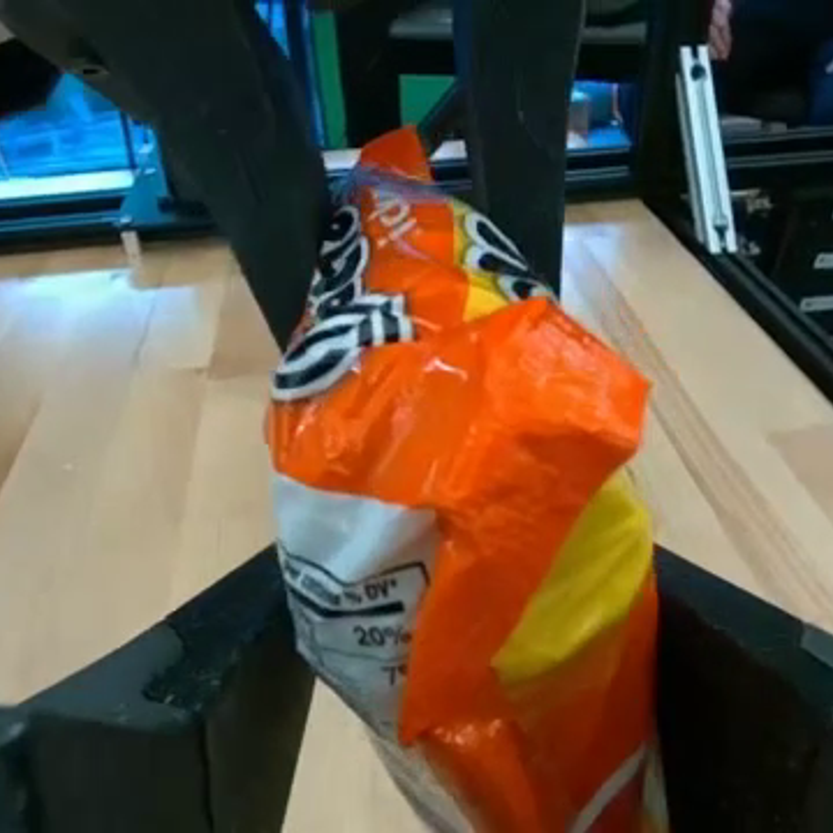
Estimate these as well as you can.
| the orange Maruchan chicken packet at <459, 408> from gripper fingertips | 4.8 centimetres |
